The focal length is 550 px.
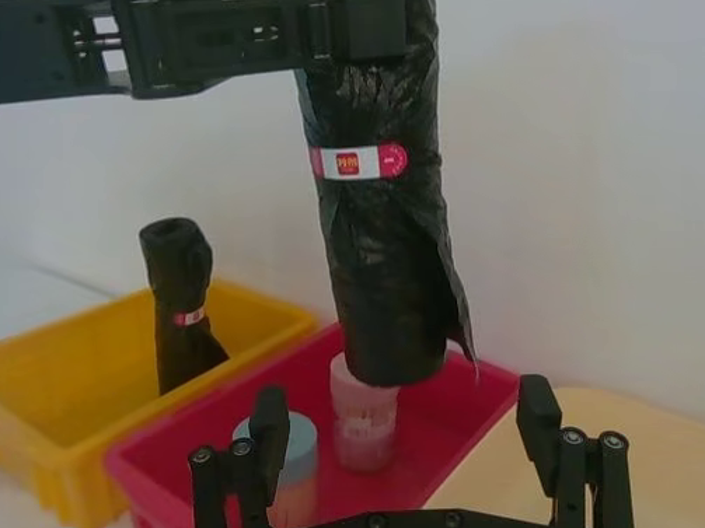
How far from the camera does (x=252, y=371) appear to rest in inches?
16.15

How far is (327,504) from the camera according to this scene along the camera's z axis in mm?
378

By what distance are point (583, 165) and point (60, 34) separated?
31.4 centimetres

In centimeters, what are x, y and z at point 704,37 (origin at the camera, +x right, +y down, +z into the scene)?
(20.0, -12.9, 30.3)

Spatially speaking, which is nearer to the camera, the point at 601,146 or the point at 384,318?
the point at 384,318

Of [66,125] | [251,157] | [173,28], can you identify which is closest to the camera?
[173,28]

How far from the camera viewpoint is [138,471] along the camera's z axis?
31.3 cm

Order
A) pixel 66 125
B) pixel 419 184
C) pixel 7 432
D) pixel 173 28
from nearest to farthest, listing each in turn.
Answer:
1. pixel 173 28
2. pixel 419 184
3. pixel 7 432
4. pixel 66 125

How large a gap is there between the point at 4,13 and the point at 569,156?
320mm

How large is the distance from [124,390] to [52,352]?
6.8 cm

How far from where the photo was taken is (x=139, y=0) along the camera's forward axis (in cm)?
13.2

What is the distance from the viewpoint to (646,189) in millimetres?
342

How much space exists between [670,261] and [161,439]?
0.344 m

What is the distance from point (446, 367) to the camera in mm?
437

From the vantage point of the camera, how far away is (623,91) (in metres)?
0.334

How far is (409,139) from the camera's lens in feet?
0.561

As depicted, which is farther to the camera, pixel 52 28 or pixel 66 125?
pixel 66 125

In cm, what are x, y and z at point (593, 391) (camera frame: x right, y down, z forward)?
(17.0, 9.0, 37.7)

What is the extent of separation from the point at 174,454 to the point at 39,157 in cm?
50.3

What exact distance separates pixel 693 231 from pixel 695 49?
4.25 inches

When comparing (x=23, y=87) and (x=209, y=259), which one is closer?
(x=23, y=87)

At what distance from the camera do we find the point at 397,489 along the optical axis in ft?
1.281

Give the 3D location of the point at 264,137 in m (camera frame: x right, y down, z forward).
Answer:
(-0.078, -0.113, 0.501)
